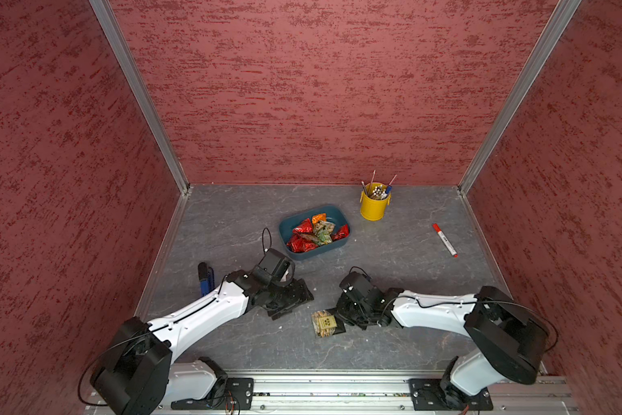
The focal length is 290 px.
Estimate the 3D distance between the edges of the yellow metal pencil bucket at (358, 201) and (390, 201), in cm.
11.6
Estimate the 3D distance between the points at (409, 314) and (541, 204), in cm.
59.3
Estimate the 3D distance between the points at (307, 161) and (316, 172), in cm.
7.0
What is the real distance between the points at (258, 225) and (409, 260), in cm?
55.9
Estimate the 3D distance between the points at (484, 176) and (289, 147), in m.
0.767
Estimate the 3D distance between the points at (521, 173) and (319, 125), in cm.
68.1
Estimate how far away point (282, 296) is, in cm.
72.4
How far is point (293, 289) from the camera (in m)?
0.752
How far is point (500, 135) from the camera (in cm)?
104.5
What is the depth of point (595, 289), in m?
0.698
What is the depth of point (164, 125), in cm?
104.8
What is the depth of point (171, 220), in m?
1.184
